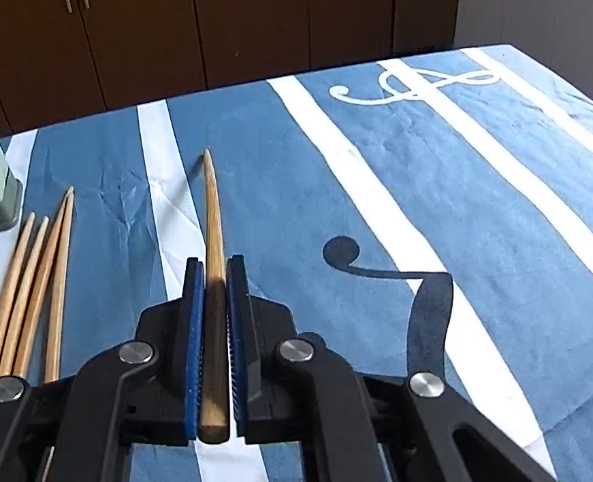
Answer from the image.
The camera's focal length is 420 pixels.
farther from viewpoint the spot at pixel column 42, row 319 vs the spot at pixel column 24, row 50: spot at pixel column 24, row 50
estimated depth of the spot at pixel column 215, row 47 (millimeters): 1339
the spot at pixel column 367, row 170 depth (from camera) (millimeters): 306
